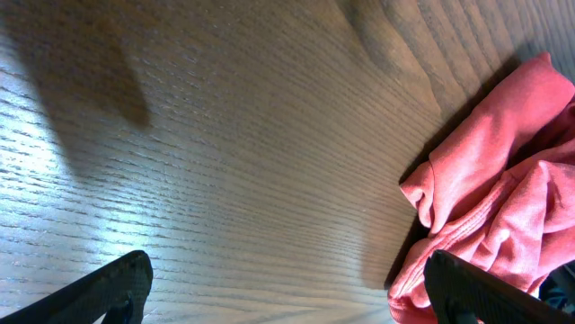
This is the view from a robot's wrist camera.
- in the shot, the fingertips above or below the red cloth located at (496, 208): below
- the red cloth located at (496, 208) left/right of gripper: right
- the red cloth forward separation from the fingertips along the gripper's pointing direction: 12.0 centimetres
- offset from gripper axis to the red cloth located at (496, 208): right by 16.5 centimetres, then down by 6.2 centimetres
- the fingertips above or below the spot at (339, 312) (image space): above
